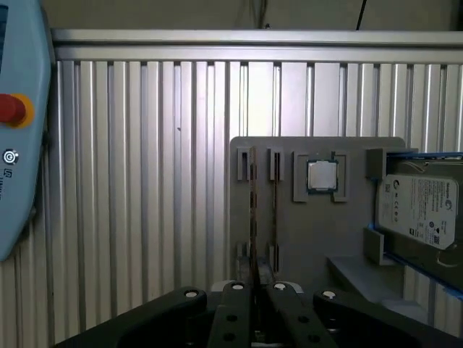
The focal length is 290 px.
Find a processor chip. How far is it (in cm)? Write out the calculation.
Location: (322, 176)
Endpoints: (322, 160), (322, 191)
Apparent span = 191 − 160 = 31 px
Real span ≈ 3.4 cm
Depth = focal length × real span / apparent span = 290 × 3.4 / 31 = 31.8 cm
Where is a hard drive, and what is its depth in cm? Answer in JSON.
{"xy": [419, 210], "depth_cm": 25.7}
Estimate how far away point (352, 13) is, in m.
0.341
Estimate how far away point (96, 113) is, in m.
0.338
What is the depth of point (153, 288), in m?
0.348
